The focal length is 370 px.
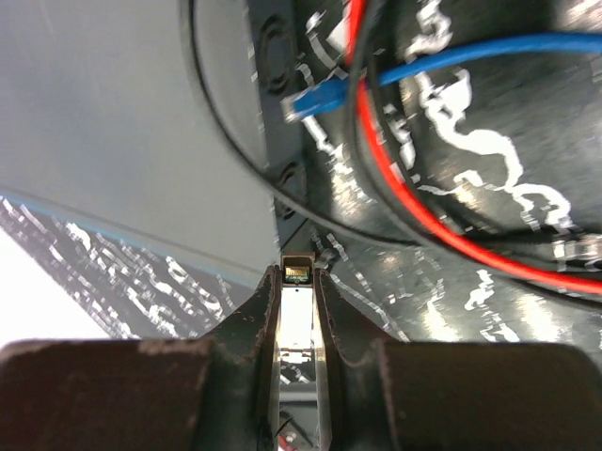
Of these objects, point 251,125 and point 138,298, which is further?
point 138,298

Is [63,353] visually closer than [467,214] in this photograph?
Yes

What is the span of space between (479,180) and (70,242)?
20.85 inches

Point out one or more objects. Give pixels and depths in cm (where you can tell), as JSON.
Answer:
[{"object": "clear plug", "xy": [298, 271]}, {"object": "loose blue plug", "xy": [315, 97], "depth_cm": 18.8}]

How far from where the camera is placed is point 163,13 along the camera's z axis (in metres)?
0.18

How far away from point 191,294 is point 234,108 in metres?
0.29

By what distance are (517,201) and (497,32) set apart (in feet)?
0.28

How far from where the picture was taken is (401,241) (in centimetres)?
23.5

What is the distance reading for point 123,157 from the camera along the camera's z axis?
0.26 m

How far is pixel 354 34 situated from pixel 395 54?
31 mm

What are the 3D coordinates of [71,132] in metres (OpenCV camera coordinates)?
(-0.177, -0.074, 0.276)

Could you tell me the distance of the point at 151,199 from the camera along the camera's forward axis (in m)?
0.28

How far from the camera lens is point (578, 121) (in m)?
0.16

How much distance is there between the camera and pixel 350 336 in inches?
3.11

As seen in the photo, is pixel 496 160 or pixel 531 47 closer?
pixel 531 47

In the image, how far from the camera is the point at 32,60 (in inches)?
9.79

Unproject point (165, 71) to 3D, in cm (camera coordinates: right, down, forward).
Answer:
(-7.6, -8.6, 19.8)

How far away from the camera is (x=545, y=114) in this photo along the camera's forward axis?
165mm
